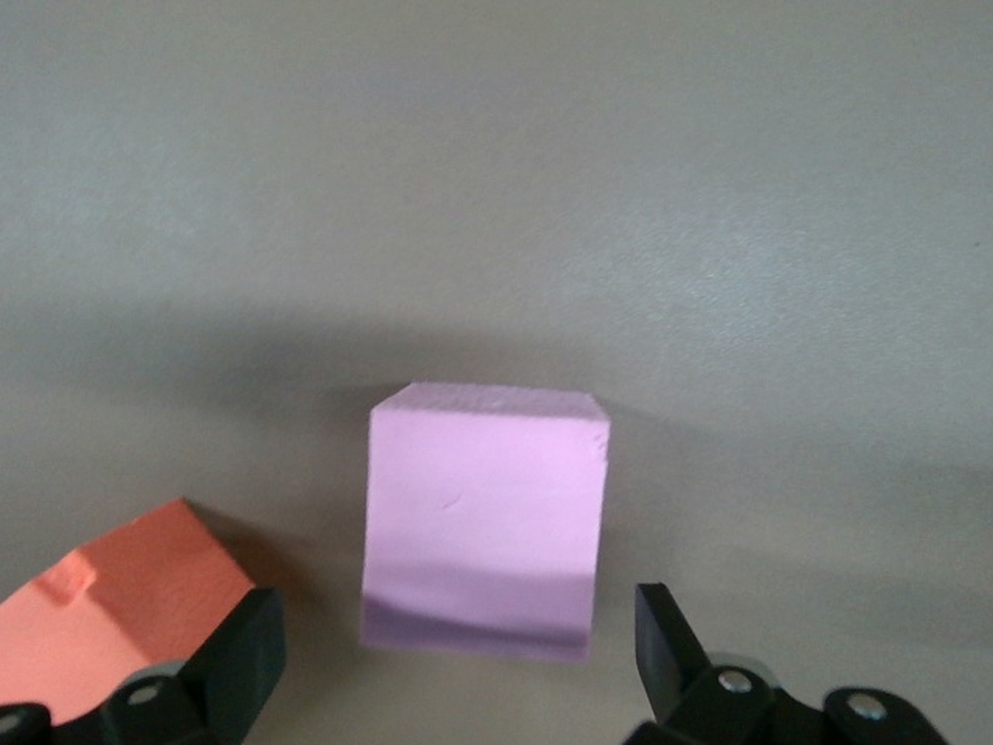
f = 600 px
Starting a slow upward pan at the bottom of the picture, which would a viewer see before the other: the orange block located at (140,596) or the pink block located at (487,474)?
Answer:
the orange block
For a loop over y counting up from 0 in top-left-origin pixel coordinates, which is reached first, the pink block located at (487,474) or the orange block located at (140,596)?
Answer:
the pink block
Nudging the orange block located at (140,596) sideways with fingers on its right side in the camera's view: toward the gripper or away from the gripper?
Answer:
away from the gripper
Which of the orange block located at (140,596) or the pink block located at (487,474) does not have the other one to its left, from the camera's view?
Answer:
the orange block
